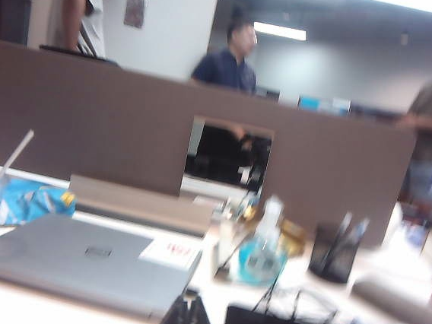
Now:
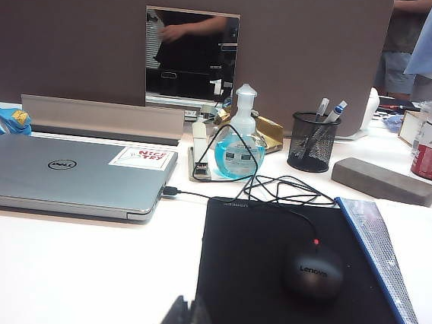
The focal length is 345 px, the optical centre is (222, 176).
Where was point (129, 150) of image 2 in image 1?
[159, 243]
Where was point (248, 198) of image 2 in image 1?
[266, 309]
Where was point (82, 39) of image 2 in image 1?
[134, 135]
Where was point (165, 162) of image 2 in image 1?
[190, 260]
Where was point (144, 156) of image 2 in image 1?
[172, 250]
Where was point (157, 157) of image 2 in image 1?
[183, 251]
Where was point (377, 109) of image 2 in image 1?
[401, 220]
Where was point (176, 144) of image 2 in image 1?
[203, 236]
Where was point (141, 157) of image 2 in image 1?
[169, 252]
